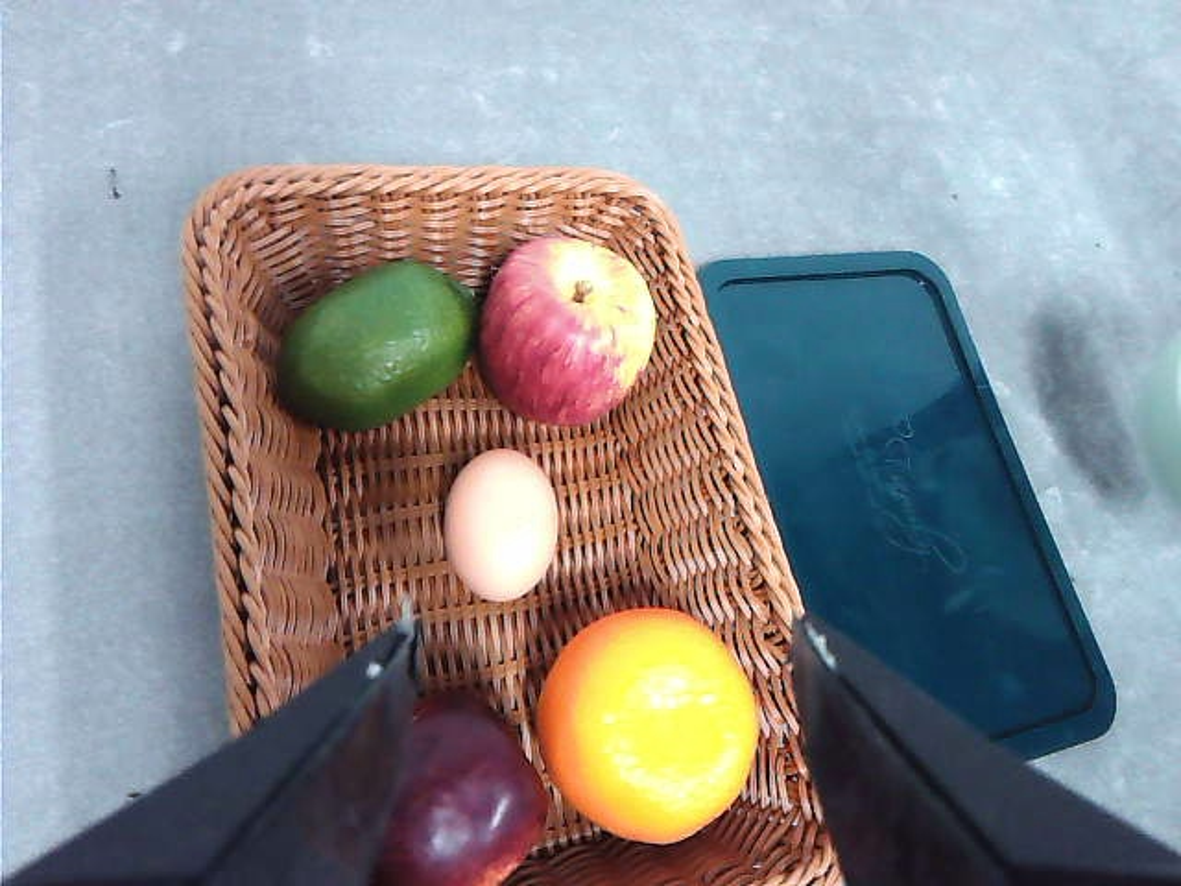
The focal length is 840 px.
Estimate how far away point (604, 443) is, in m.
0.38
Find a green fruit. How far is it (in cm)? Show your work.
Location: (388, 340)
Edge pixels: (287, 404), (466, 288)
Apparent size = √((466 − 287)² + (404 − 288)²) = 213 px
True size ≈ 8.3 cm
Distance from the camera = focal length × true size / apparent size = 840 × 8.3 / 213 = 32.7 cm
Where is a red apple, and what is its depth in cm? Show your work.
Location: (567, 323)
Edge pixels: (537, 419), (595, 246)
Apparent size = √((595 − 537)² + (419 − 246)²) = 182 px
True size ≈ 7.4 cm
Distance from the camera = focal length × true size / apparent size = 840 × 7.4 / 182 = 34.2 cm
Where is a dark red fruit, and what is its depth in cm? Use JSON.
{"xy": [469, 807], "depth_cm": 25.4}
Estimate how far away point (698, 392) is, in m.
0.35
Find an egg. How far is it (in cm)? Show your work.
Location: (502, 502)
Edge pixels: (501, 449), (501, 600)
Apparent size = 600 − 449 = 151 px
True size ≈ 5.9 cm
Distance from the camera = focal length × true size / apparent size = 840 × 5.9 / 151 = 32.8 cm
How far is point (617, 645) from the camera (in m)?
0.29
